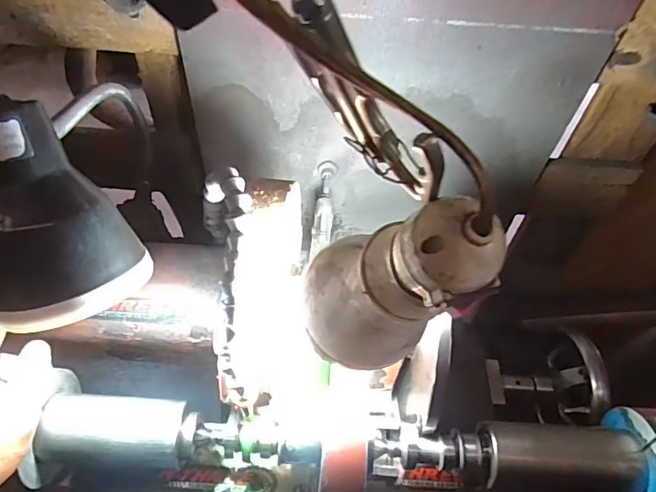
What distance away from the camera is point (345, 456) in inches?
12.33

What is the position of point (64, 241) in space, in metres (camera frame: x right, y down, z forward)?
(-0.136, -0.002, 0.245)

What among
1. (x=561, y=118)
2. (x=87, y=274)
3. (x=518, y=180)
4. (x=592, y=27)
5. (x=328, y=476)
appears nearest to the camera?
(x=87, y=274)

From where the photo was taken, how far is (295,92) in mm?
548

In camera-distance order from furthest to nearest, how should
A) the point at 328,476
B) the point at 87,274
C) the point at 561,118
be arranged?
the point at 561,118 > the point at 328,476 > the point at 87,274

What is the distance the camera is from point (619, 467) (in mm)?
327

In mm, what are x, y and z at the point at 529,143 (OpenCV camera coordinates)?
(243, -124, 574)

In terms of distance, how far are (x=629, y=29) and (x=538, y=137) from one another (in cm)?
13.6

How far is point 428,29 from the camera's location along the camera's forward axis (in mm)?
481

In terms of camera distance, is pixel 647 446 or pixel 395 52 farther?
pixel 395 52

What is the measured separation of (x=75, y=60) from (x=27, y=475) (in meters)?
0.484

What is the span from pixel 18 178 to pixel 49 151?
0.066ft

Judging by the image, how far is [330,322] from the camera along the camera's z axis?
24.7 cm

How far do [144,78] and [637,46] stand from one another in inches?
21.76

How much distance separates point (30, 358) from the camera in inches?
13.18

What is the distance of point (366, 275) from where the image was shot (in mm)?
199

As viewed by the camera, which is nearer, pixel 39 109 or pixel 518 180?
pixel 39 109

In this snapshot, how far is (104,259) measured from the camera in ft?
0.829

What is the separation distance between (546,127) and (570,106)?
1.28 inches

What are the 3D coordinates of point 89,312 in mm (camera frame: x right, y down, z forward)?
(-125, 35, 248)

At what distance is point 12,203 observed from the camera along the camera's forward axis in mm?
240

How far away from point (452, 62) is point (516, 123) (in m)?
0.113
